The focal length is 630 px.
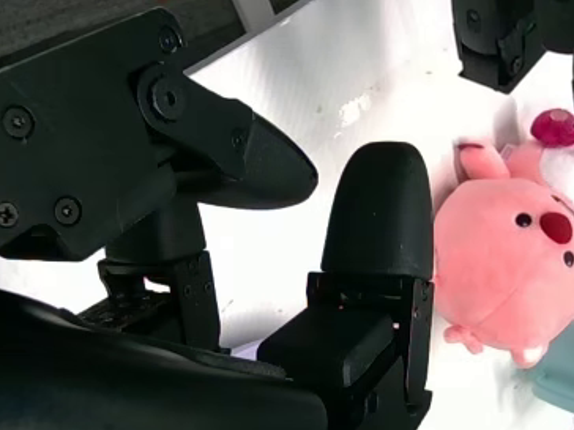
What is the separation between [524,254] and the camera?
382mm

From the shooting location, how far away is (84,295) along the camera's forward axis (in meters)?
0.292

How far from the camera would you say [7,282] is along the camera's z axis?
27.1cm

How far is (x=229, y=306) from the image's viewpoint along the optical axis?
34.0 centimetres

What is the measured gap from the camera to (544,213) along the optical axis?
389 millimetres

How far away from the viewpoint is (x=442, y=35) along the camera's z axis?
423 mm

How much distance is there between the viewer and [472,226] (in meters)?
0.403
